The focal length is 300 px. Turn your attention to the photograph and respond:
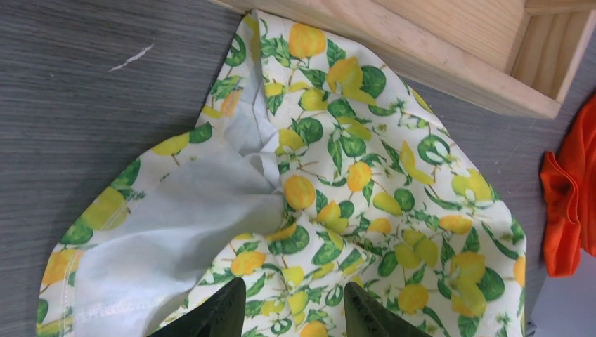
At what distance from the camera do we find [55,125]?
149 millimetres

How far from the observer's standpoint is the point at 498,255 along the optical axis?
0.547 ft

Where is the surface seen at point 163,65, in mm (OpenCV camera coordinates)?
(-71, -55, 159)

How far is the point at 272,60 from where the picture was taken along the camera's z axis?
152mm

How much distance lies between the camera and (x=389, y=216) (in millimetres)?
213

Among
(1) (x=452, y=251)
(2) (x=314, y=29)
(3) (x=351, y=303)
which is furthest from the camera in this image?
(1) (x=452, y=251)

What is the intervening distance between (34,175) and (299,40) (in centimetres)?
15.1

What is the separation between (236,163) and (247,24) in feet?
0.240

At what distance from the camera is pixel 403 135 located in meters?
0.162

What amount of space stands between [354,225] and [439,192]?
6.3cm

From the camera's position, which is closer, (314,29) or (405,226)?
(314,29)

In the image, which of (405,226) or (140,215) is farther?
(405,226)

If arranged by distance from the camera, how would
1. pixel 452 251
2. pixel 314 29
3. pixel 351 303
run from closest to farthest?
pixel 351 303, pixel 314 29, pixel 452 251

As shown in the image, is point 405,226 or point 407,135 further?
point 405,226

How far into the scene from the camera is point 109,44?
14.4 centimetres

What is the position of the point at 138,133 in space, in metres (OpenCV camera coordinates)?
(-0.089, -0.021, 0.169)

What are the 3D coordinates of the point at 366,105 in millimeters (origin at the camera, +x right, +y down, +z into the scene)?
(37, -35, 164)

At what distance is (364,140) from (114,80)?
141mm

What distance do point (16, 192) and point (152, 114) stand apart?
78 millimetres

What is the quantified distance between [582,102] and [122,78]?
528mm

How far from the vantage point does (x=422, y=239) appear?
8.00 inches

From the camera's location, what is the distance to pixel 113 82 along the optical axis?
152 mm

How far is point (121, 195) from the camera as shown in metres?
0.145
